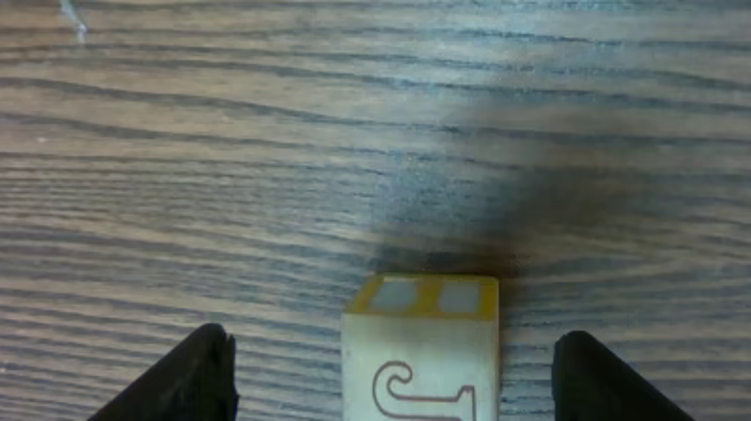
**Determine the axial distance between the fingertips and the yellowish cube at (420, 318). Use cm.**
1.8 centimetres

